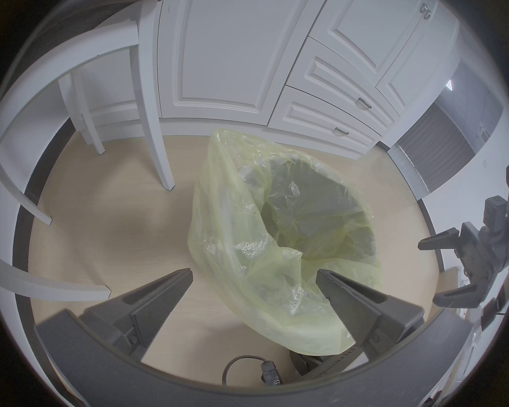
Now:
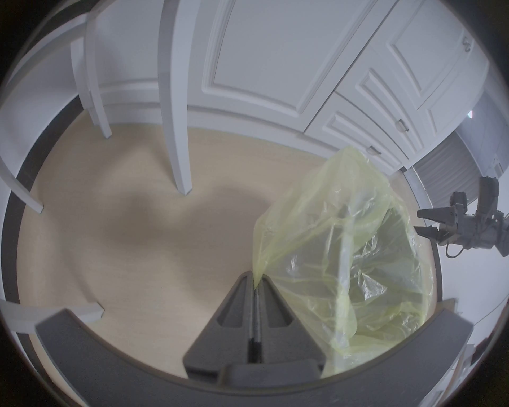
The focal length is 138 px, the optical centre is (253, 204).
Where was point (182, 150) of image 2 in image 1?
[161, 154]
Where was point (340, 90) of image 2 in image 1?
[290, 82]
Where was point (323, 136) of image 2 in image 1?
[286, 126]
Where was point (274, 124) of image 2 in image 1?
[239, 122]
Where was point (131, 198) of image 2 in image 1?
[127, 199]
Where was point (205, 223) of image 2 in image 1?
[187, 209]
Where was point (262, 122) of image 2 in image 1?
[229, 123]
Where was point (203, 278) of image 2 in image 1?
[188, 251]
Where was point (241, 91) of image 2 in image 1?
[206, 100]
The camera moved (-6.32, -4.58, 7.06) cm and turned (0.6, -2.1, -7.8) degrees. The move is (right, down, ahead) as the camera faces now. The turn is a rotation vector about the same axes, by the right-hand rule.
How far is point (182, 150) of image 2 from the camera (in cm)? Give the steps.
Same point in image 1: (161, 154)
Lens distortion: too large to triangulate
Estimated depth ~ 19.3 cm
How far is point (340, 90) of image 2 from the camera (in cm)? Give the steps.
Same point in image 1: (290, 82)
Lens distortion: too large to triangulate
Estimated depth ~ 29.1 cm
